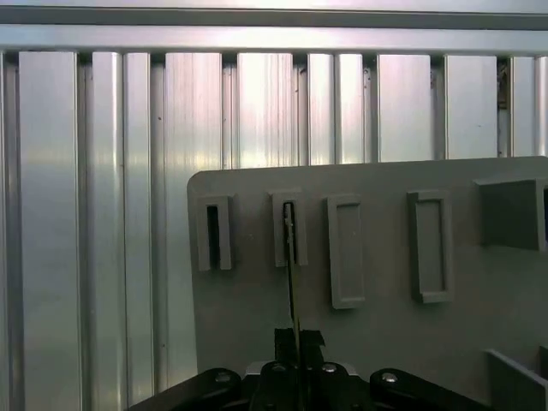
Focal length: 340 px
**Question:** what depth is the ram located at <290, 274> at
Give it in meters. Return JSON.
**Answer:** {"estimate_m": 0.164}

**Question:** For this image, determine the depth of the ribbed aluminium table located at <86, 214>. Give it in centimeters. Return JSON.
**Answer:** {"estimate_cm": 18.8}

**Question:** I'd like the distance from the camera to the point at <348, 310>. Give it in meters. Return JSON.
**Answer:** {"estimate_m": 0.184}

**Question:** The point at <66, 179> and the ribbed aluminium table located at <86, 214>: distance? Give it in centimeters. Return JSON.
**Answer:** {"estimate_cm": 2.2}

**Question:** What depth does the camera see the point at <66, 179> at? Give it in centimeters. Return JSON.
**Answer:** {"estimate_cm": 18.6}

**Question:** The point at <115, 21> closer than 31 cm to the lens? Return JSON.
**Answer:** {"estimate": true}

